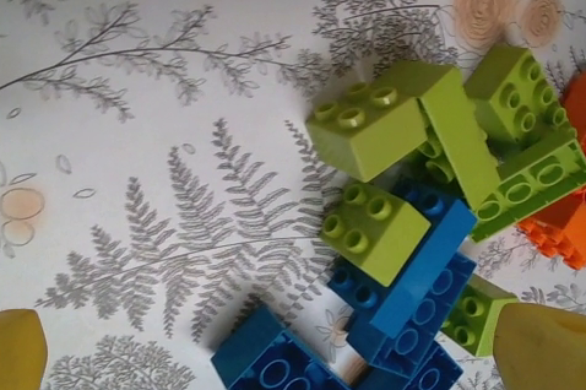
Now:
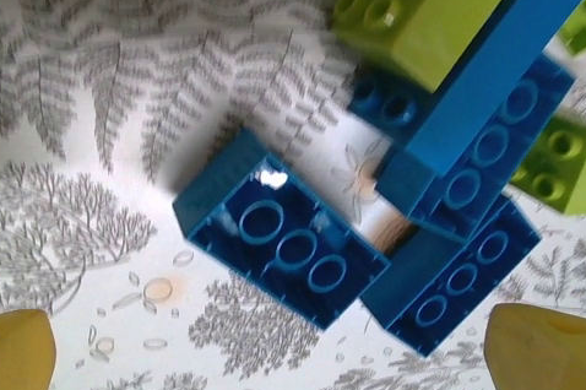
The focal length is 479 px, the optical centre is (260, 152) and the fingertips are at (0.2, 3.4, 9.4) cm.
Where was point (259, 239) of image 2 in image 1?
[272, 385]
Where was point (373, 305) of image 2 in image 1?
out of view
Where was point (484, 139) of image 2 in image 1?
[420, 307]
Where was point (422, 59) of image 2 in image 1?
[380, 271]
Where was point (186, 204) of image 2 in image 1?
[222, 360]
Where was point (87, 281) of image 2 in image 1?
out of view
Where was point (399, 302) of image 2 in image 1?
out of view
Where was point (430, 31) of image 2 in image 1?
[385, 255]
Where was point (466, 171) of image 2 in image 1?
[409, 329]
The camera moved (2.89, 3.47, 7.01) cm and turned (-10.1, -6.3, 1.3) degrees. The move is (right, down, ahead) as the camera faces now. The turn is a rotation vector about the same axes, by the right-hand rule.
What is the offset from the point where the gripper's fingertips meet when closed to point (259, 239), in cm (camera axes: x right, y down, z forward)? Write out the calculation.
Match in image 1: (272, 385)
Lens distortion: small
Corrected for the turn = (272, 385) rotated by (10.1, 6.3, -1.3) degrees = (327, 289)
Shift in x = 327 - 259 = 68 px
Pixels from centre = 327 - 260 = 67 px
Depth = (focal length × move right - pixels from centre × move ahead) / shift = (479 × 2.89 - 67 × 7.01) / 68 = (1384.31 - 469.67) / 68 = 914.64 / 68 = 13.5 cm
Right of the camera = (x - centre x) × depth / focal length = (259 - 260) × 13.5 / 479 = 0.0 cm
Down from the camera = (y - centre y) × depth / focal length = (239 - 152) × 13.5 / 479 = 2.5 cm
From the fingertips = (right, down, depth) - fingertips = (0.0, 2.5, 13.5) - (0.2, 3.4, 9.4) = (-0.2, -0.9, 4.1) cm
Would closing now pinch that exact spot? no
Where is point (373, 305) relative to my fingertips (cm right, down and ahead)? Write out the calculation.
Match in image 1: out of view, so can't triangulate
Depth ≈ 17.3 cm
Right of the camera = (x - centre x) × depth / focal length = (373 - 260) × 17.3 / 479 = 4.1 cm
Down from the camera = (y - centre y) × depth / focal length = (305 - 152) × 17.3 / 479 = 5.5 cm
From the fingertips = (right, down, depth) - fingertips = (4.1, 5.5, 17.3) - (0.2, 3.4, 9.4) = (3.9, 2.1, 7.9) cm
Would closing now pinch that exact spot? no
